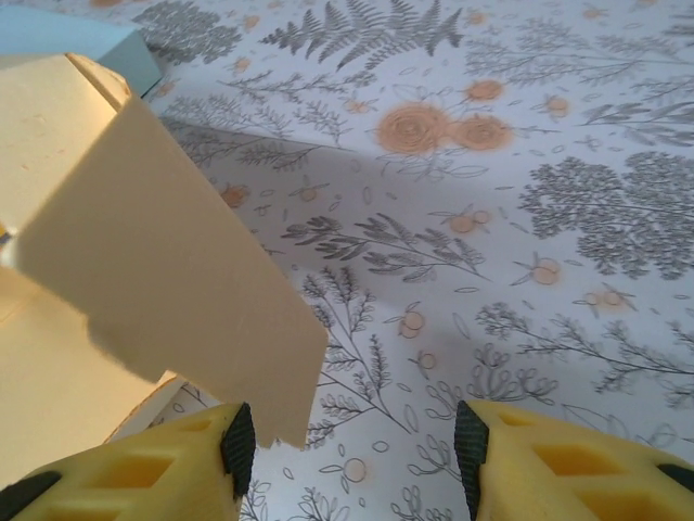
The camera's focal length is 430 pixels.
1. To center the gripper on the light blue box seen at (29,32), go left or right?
Hmm, left.
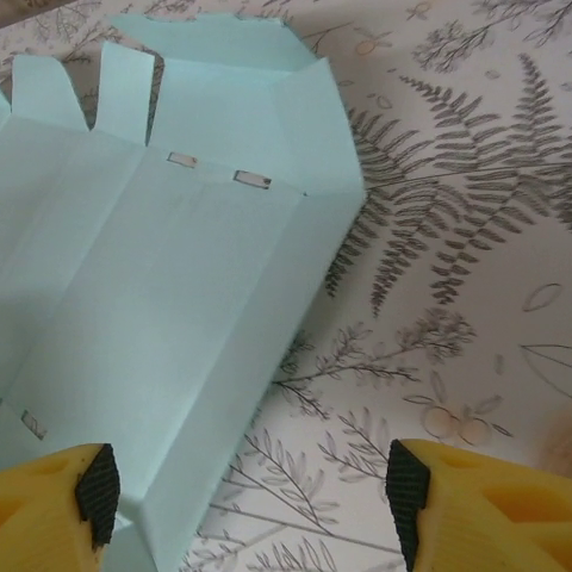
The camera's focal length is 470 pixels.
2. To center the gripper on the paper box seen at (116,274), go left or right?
Hmm, left.
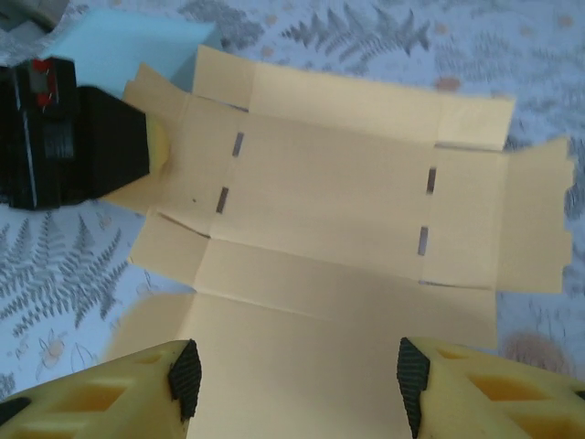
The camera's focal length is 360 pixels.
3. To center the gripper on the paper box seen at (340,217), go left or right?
Hmm, right.
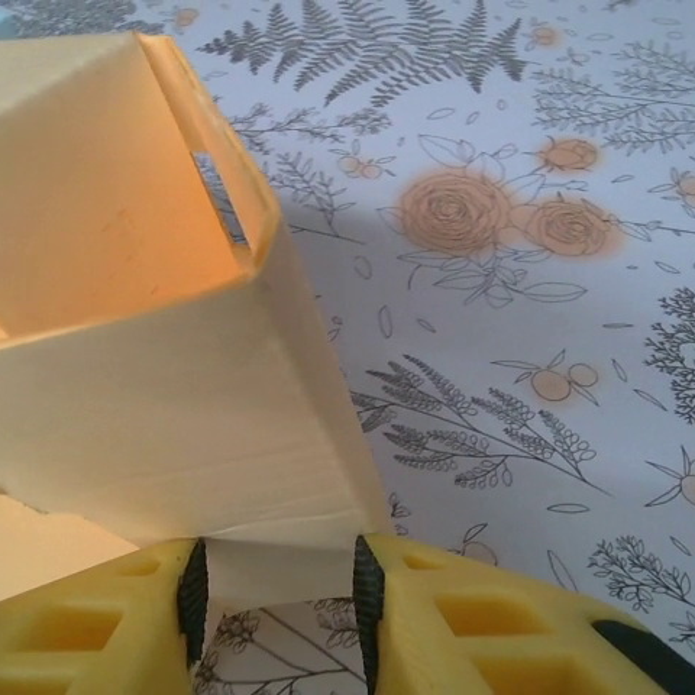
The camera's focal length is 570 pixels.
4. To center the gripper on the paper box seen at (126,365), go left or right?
Hmm, left.
